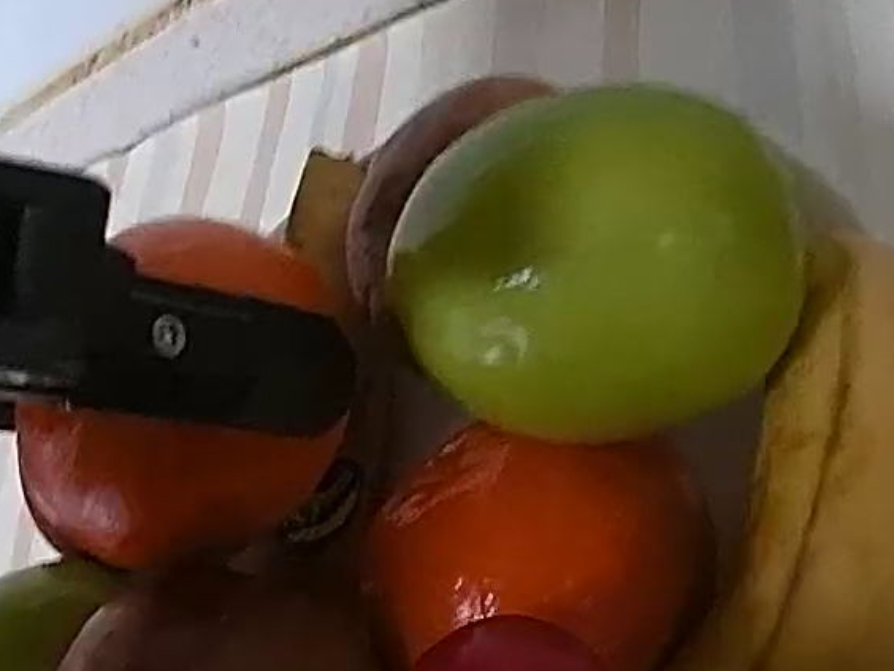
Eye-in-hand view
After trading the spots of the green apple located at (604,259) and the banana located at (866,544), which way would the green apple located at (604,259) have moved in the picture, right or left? right
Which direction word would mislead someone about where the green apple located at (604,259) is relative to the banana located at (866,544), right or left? right
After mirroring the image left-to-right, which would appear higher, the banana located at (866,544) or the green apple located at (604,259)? the green apple
